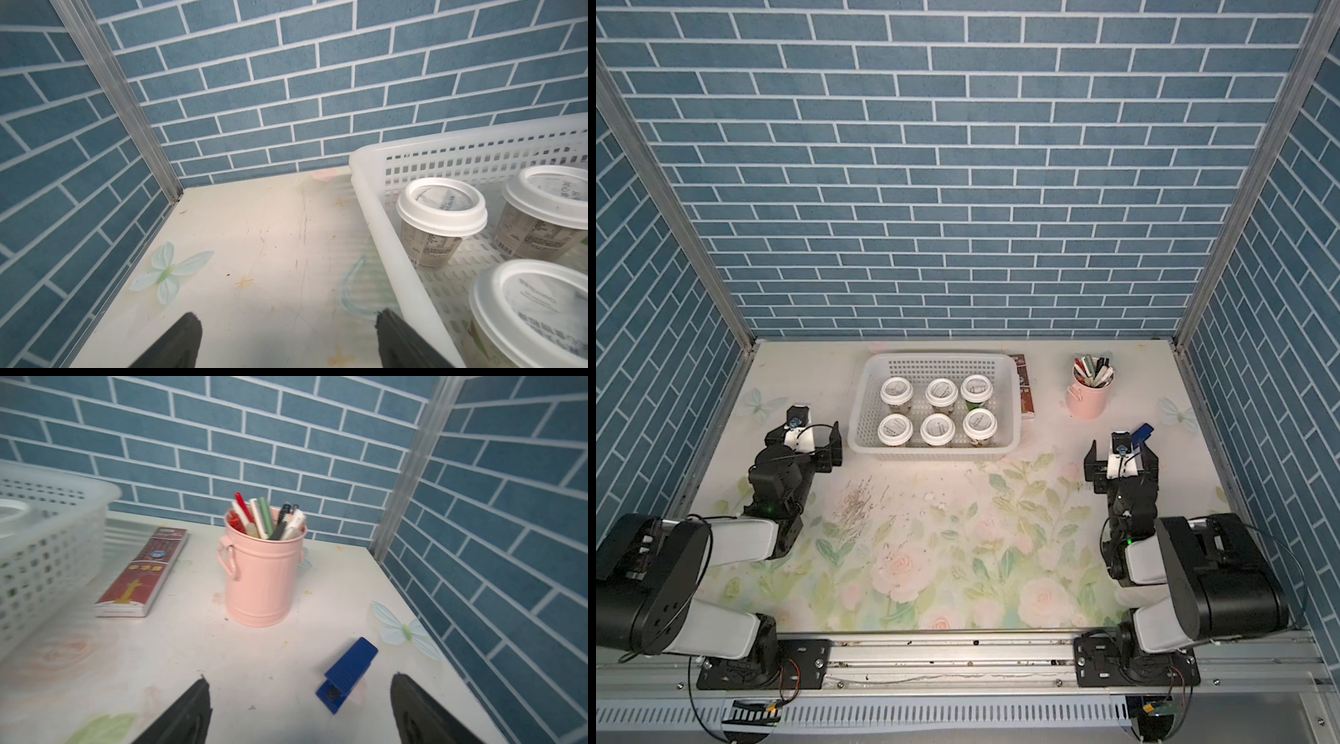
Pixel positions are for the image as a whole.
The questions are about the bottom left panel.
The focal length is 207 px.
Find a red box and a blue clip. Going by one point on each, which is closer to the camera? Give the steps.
Red box: at (143, 573), depth ≈ 27.6 cm
Blue clip: at (348, 671), depth ≈ 20.9 cm
Depths: 20.9 < 27.6
Closer: blue clip
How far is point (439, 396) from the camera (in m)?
0.40
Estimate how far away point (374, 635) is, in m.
0.30
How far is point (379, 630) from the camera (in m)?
0.31
